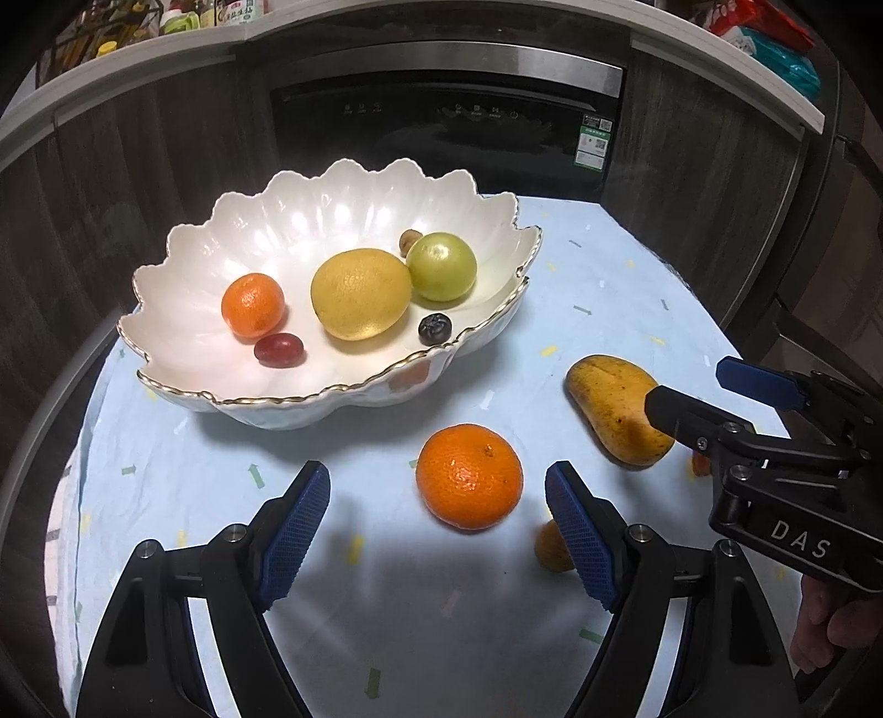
Which sits closer to the camera, the white scalloped bowl or the green fruit at (442, 265), in this frame?
Answer:
The green fruit sits closer.
More than 4 cm wide: is that true of the yellow fruit at (360, 292)? Yes or no?
Answer:
yes
What distance separates the yellow fruit at (360, 292) from the camera?
Answer:
17.3 cm or so.
